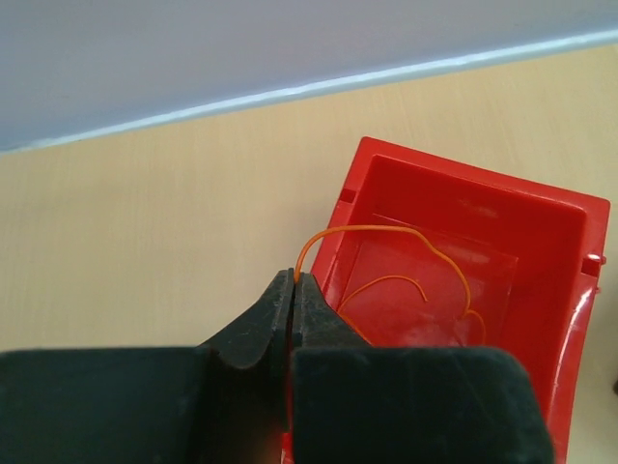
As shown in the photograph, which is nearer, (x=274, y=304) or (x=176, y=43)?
(x=274, y=304)

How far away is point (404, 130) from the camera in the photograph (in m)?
0.28

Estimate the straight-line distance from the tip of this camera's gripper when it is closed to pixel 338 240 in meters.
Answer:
0.04

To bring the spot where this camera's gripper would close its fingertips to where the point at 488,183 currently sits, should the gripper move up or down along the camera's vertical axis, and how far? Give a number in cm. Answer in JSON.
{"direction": "up", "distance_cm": 4.2}

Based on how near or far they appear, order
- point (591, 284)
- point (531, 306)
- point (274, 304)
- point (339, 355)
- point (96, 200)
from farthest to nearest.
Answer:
point (96, 200) → point (531, 306) → point (591, 284) → point (274, 304) → point (339, 355)

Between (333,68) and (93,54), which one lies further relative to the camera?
(333,68)

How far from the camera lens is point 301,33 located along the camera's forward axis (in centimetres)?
26.2

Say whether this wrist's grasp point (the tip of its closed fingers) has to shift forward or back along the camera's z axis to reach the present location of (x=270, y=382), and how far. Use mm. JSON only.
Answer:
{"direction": "back", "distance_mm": 91}

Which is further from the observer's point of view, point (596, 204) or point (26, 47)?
point (26, 47)

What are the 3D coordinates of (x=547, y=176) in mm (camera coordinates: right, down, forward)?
(162, -42, 257)

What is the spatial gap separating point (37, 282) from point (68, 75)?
15.6 centimetres

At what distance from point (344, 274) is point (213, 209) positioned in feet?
0.39

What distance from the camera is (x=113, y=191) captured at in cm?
30.0

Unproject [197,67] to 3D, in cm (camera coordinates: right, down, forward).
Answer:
(-8.5, -12.7, 28.0)

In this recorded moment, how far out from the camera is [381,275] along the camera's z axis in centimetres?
24.8

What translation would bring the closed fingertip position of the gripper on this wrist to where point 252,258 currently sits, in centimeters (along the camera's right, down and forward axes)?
(-3.6, -0.1, 11.7)

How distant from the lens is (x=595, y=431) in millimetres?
208

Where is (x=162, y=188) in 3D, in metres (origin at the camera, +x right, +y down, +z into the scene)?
(-0.117, -0.039, 0.295)

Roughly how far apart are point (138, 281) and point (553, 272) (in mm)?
261

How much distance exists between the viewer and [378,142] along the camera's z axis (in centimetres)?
19.3

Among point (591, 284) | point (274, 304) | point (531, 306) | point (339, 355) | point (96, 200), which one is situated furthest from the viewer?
point (96, 200)

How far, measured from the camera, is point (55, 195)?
1.006 ft

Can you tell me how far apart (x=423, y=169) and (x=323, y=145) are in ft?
0.38

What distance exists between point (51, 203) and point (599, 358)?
0.40 meters

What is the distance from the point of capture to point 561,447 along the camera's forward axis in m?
0.14

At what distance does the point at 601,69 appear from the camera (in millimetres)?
277
